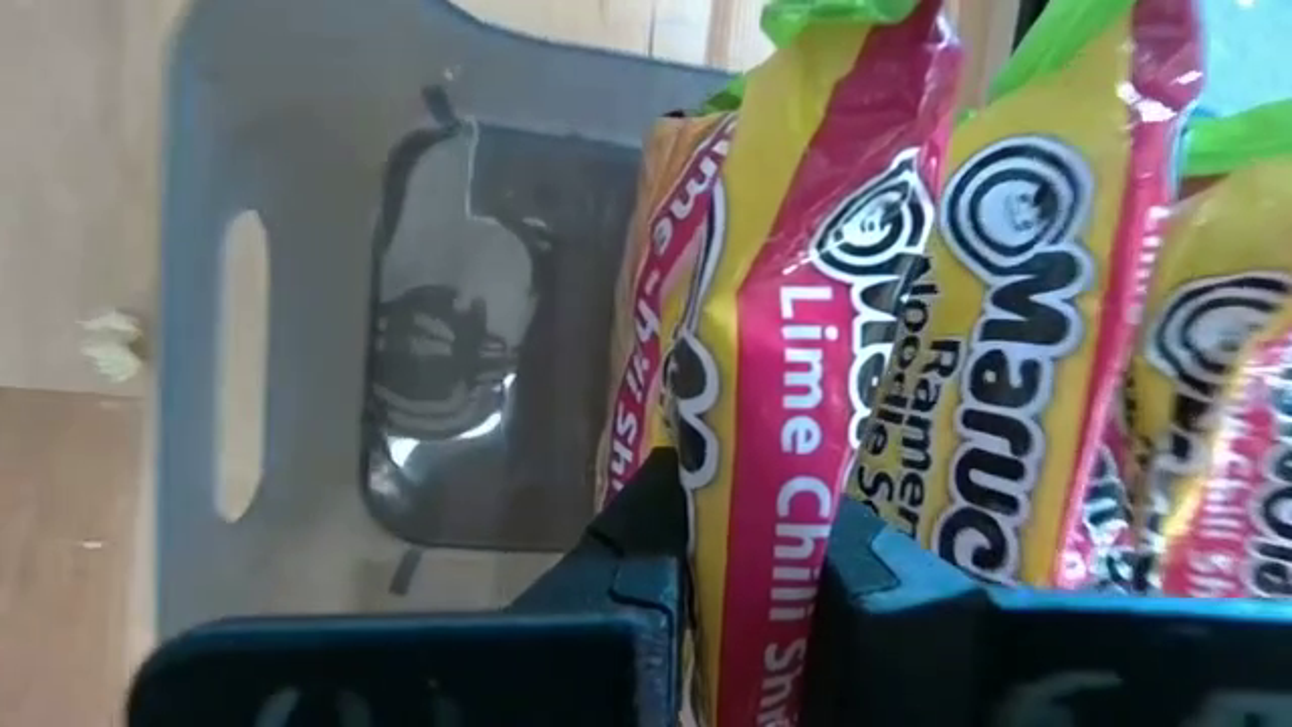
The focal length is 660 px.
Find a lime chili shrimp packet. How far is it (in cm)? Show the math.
Location: (810, 261)
Opposite edges: (683, 325), (879, 378)
Size in the image = sqrt((879 - 683)^2 + (378 - 325)^2) = 203 px
Physical size: about 2.1 cm
Depth = focal length * physical size / size in the image = 660 * 2.1 / 203 = 6.8 cm
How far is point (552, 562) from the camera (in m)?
0.20
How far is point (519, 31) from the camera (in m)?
0.18
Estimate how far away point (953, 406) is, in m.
0.09
